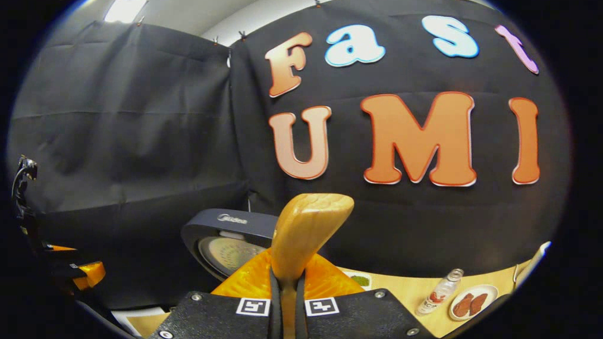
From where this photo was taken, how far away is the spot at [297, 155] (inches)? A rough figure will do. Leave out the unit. 29
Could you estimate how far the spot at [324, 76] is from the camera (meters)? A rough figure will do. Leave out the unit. 0.63
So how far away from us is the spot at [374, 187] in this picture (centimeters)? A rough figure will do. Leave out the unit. 60
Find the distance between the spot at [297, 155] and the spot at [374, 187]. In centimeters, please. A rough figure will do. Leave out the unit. 33
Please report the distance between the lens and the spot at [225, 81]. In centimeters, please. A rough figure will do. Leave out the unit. 96
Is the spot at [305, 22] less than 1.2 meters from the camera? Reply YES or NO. YES
